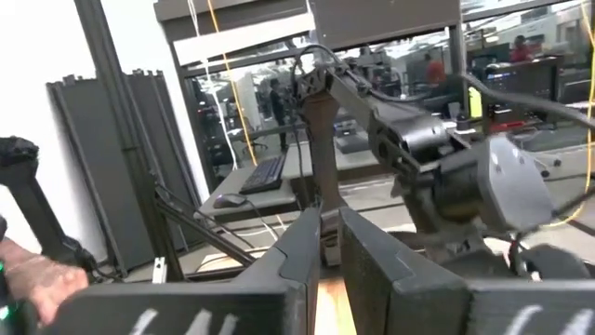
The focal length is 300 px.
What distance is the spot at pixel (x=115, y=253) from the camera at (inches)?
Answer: 104.2 inches
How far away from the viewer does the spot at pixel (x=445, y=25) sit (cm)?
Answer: 329.7 centimetres
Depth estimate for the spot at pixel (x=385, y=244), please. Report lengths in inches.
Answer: 2.9 inches
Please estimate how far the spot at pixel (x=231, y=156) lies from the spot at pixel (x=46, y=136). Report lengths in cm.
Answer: 179.1 centimetres
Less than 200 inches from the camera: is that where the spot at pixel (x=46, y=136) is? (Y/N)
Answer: Y
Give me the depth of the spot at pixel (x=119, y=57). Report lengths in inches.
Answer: 22.7 inches
